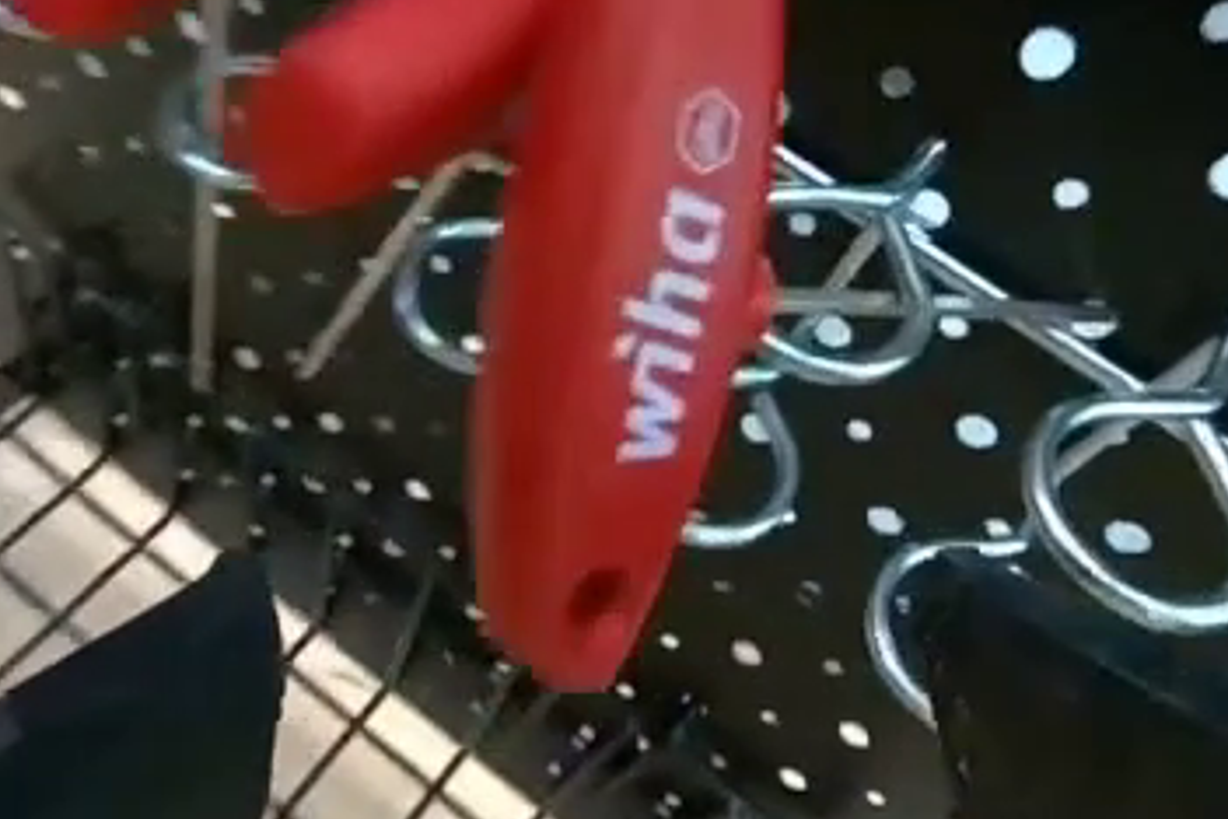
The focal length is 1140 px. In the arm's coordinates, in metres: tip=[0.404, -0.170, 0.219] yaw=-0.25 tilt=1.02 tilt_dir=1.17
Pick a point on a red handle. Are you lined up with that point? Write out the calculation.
Red handle: at (627, 288)
Spot straight below the gripper: (595, 610)
Offset right in the image ≈ -0.005 m, after correcting for the viewing angle (in raw pixels, the point is right of the landing spot)
Offset up in the image ≈ 0.018 m
Image right, in the arm's axes = (cos(yaw), sin(yaw)) = (cos(-0.25), sin(-0.25)) = (0.969, -0.247)
Image up, in the arm's axes = (-sin(yaw), cos(yaw)) = (0.247, 0.969)
Move = offset right * image right + offset up * image up = -0.005 * (0.969, -0.247) + 0.018 * (0.247, 0.969) = (0.000, 0.019) m
Target = tip + move = (0.404, -0.170) + (0.000, 0.019) = (0.404, -0.151) m
Length of the move = sqrt(0.000^2 + 0.019^2) = 0.019 m
Lined up (within 0.02 m)? 0.019 < 0.02, so yes
